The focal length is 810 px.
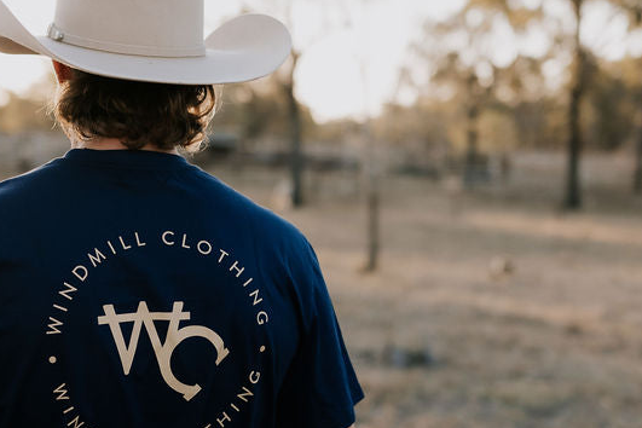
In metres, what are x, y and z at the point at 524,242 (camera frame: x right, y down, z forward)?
(4.57, 0.65, 19.22)

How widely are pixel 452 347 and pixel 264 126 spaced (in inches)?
2222

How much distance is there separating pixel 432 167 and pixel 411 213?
1033 inches

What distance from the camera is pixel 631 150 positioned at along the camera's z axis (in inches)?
2282

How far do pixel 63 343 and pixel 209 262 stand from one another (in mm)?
283

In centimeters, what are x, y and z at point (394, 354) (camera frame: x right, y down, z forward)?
(70, 137, 802)

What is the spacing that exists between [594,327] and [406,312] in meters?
2.19

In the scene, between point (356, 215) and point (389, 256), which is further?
point (356, 215)

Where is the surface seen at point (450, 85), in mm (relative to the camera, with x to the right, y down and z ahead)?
(6251, -6312, 41092)

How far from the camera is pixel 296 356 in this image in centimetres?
161

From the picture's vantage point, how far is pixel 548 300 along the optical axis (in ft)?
39.1

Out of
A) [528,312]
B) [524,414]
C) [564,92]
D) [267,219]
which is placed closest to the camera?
[267,219]

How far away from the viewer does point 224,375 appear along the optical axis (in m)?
1.44

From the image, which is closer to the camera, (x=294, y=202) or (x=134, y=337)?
(x=134, y=337)

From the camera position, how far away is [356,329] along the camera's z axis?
9.37 metres

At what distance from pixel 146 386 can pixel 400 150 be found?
64118 mm

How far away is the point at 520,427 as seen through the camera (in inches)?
255

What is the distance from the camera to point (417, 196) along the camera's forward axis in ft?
117

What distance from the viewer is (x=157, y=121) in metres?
1.46

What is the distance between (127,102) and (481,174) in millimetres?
41800

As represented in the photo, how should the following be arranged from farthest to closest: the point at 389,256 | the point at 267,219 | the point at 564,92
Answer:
1. the point at 564,92
2. the point at 389,256
3. the point at 267,219

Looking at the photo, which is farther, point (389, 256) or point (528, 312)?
point (389, 256)

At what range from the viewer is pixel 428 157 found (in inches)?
2199
